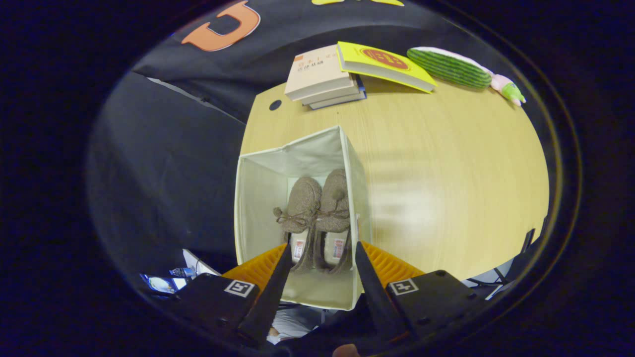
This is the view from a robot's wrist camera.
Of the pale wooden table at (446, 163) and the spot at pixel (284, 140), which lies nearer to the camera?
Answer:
the pale wooden table at (446, 163)
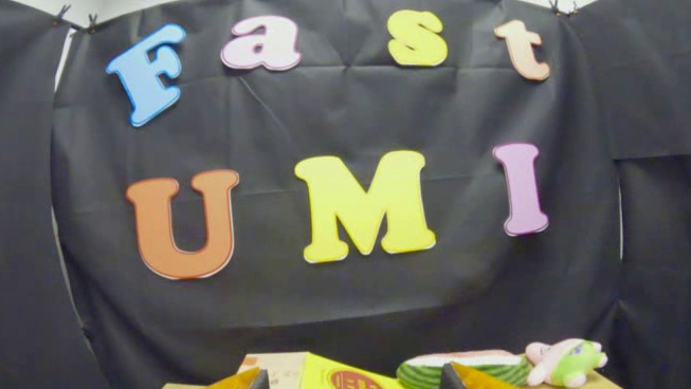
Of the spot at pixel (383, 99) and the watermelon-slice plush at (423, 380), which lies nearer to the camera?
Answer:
the watermelon-slice plush at (423, 380)
